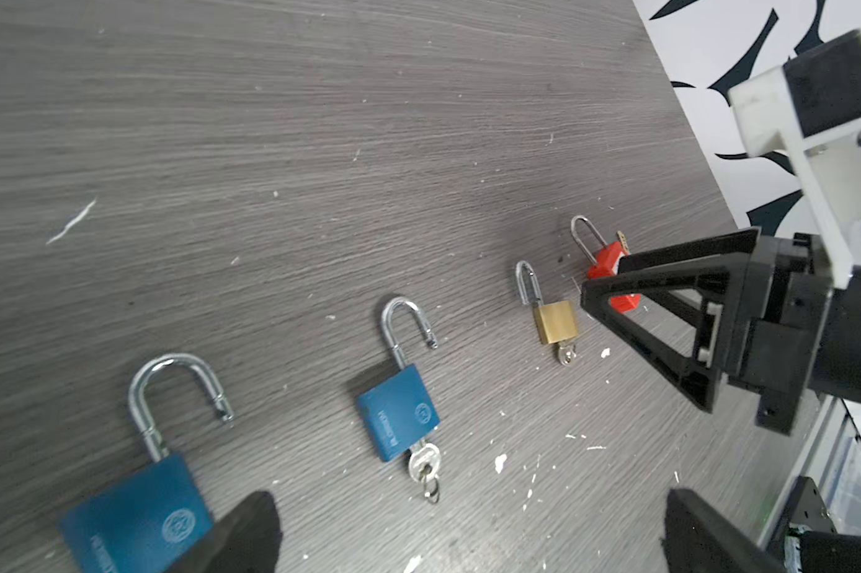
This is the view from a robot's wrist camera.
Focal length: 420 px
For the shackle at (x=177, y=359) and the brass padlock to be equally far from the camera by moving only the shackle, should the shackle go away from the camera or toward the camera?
away from the camera
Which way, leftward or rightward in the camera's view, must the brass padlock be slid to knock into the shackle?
leftward
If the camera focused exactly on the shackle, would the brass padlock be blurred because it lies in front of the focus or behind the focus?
behind the focus
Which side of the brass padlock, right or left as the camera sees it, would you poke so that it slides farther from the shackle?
left
